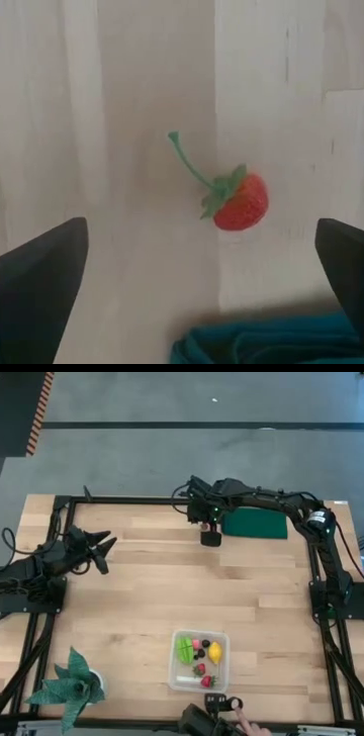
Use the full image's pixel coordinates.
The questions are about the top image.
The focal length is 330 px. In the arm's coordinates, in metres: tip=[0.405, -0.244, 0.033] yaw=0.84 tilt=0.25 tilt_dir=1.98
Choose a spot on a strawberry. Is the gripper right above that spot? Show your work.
Strawberry: at (240, 202)
Spot straight below the gripper: (176, 210)
Error right in the picture ≈ 0.024 m
Error up in the picture ≈ 0.007 m
Picture right, in the arm's axes = (cos(yaw), sin(yaw)) = (cos(0.84), sin(0.84)) = (0.667, 0.745)
Picture up, in the arm's axes = (-sin(yaw), cos(yaw)) = (-0.745, 0.667)
Move = error right * picture right + error up * picture up = 0.024 * (0.667, 0.745) + 0.007 * (-0.745, 0.667) = (0.011, 0.023) m
Target = tip + move = (0.405, -0.244) + (0.011, 0.023) = (0.416, -0.221) m
Length of the move = sqrt(0.011^2 + 0.023^2) = 0.025 m
Lined up (within 0.02 m)? 0.025 >= 0.02, so no
